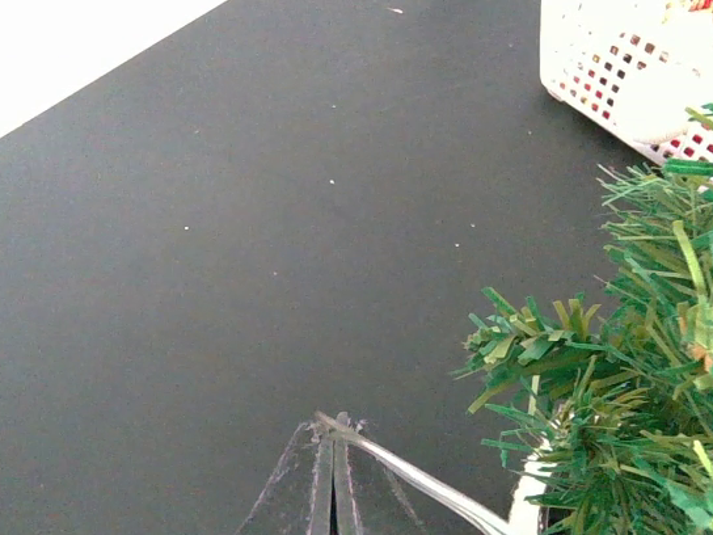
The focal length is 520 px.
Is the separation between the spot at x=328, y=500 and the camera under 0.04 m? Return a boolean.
False
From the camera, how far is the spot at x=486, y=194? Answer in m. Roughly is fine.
Approximately 0.37 m
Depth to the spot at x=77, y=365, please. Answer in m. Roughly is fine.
Approximately 0.29 m
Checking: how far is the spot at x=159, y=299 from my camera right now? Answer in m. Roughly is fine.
Approximately 0.32 m
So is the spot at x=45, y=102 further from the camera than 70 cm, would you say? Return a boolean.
False
